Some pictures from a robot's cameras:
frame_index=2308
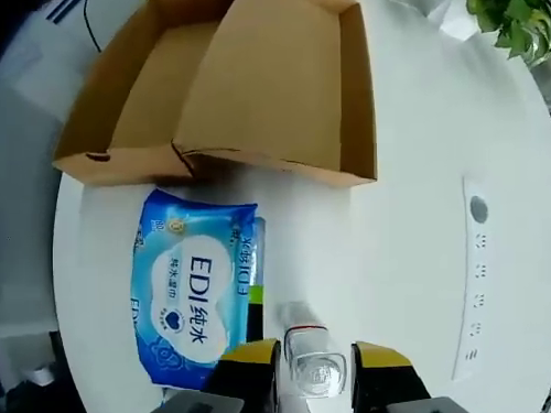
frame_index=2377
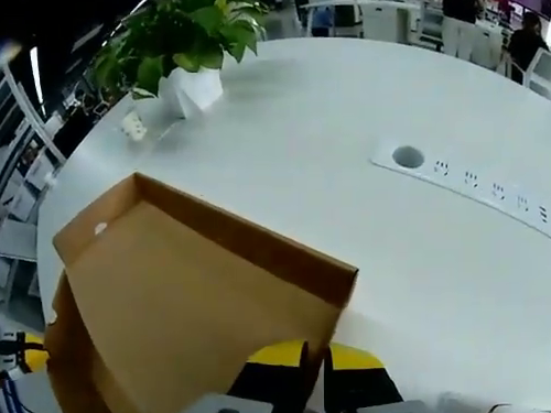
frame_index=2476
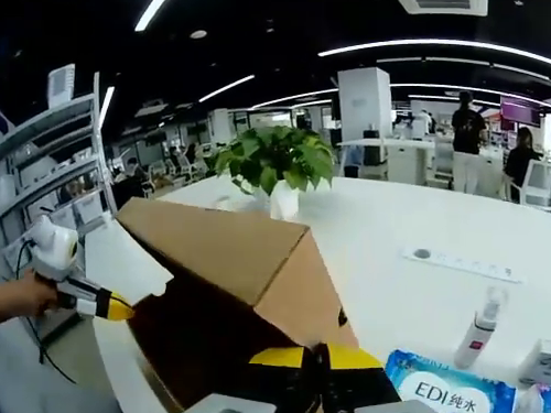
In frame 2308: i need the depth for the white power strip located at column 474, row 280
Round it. 21 cm
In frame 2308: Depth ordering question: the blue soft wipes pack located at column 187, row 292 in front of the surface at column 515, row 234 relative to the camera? yes
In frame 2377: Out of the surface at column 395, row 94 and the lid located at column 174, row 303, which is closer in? the lid located at column 174, row 303
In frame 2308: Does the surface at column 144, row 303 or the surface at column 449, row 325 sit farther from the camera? the surface at column 449, row 325
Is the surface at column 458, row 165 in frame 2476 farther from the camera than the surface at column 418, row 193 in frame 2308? yes
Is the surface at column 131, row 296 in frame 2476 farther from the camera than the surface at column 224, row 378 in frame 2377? yes
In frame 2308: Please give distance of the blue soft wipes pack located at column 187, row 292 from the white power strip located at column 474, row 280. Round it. 33 cm
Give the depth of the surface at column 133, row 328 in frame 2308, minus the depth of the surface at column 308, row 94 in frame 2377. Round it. -21 cm
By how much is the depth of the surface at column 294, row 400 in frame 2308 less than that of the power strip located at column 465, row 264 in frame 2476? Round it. 18 cm
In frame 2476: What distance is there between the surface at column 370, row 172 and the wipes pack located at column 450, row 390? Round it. 429 cm
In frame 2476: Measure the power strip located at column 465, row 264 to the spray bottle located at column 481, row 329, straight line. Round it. 27 cm
